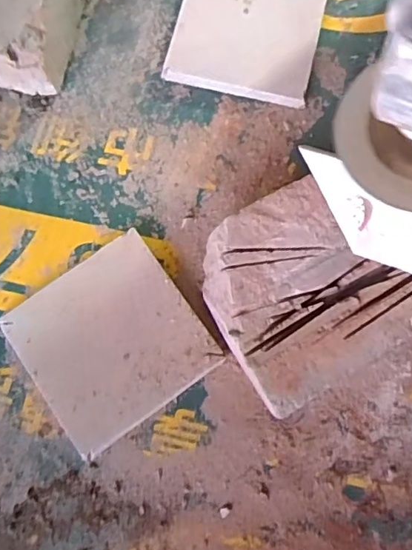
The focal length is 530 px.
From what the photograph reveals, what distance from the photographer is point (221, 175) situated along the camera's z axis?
346mm

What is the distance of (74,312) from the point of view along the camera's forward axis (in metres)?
0.321

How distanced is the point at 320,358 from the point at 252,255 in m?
0.064

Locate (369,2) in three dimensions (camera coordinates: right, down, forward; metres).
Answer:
(0.118, -0.197, 0.373)

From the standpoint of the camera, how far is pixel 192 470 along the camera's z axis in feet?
1.009

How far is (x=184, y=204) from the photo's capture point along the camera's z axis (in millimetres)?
343

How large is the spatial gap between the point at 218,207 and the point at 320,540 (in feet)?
0.662

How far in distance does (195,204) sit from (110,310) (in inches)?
3.43

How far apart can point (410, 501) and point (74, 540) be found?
0.620 feet

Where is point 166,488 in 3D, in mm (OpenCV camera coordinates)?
(-23, 122, 307)

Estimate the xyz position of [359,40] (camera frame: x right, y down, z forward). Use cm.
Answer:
(10.8, -16.6, 36.7)

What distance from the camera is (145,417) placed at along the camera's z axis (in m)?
0.310

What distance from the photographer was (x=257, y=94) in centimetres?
35.2

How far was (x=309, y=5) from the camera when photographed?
36.3 cm

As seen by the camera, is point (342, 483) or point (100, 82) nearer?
point (342, 483)

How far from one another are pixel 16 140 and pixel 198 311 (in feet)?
0.562

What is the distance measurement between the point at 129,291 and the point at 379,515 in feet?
0.626

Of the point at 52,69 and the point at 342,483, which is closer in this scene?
the point at 342,483

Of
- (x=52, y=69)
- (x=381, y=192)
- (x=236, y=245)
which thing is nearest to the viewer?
(x=381, y=192)

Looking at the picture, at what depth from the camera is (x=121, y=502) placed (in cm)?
30.6

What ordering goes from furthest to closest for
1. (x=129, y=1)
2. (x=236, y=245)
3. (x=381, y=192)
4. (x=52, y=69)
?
(x=129, y=1) → (x=52, y=69) → (x=236, y=245) → (x=381, y=192)

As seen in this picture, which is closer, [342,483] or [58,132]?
[342,483]

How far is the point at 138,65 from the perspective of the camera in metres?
0.365
